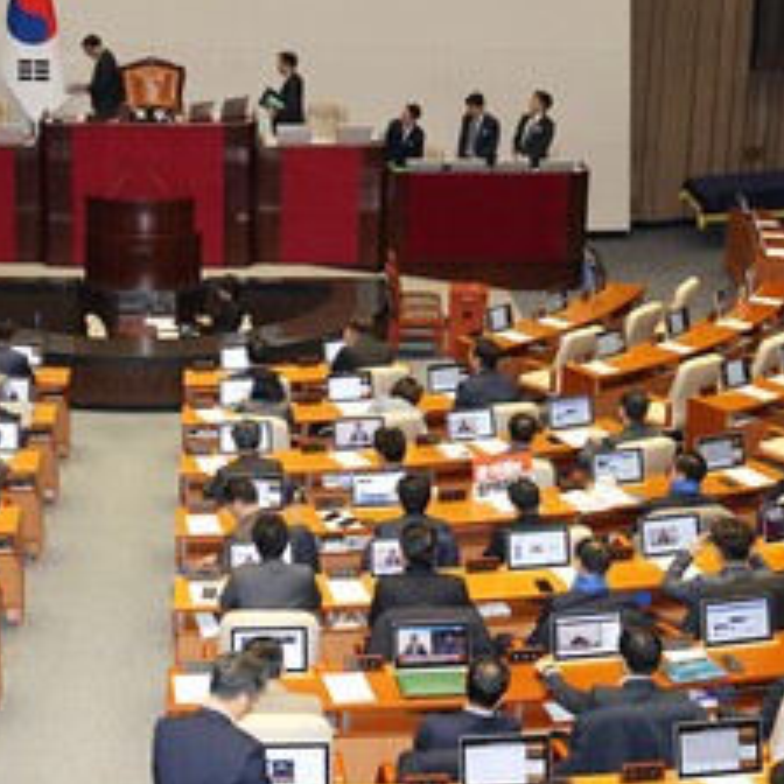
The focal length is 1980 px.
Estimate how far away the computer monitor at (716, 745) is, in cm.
853.9
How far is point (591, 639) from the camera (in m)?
10.086
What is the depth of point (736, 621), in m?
10.211
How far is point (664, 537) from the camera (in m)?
11.695
